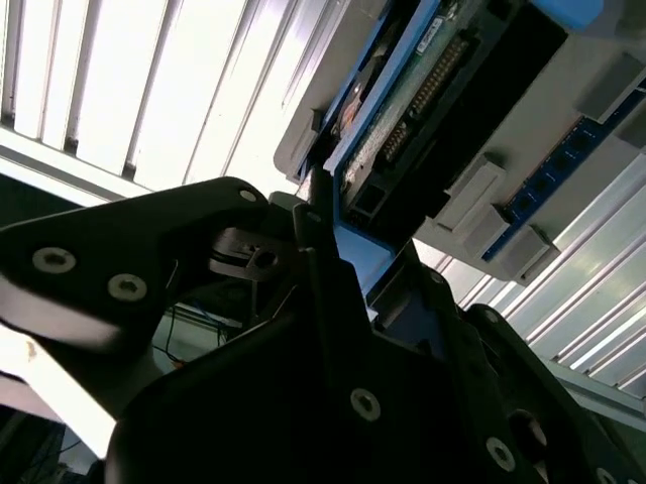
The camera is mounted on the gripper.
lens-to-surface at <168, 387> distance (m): 0.062
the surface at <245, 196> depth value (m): 0.112
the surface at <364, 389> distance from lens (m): 0.069
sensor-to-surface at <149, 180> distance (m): 0.281
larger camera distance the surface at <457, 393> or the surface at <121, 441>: surface at <457, 393>
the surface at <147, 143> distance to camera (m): 0.266
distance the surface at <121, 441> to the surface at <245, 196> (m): 0.071
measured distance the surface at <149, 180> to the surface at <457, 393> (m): 0.261
